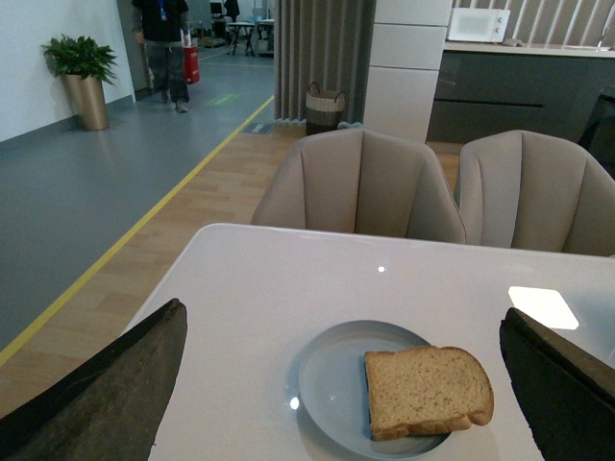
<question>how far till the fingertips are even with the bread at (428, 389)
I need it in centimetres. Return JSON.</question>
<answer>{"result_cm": 20.9}</answer>
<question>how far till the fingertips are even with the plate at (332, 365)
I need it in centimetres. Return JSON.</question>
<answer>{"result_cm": 27.1}</answer>
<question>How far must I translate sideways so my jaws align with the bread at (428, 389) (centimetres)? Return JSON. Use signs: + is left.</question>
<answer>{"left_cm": -12.9}</answer>
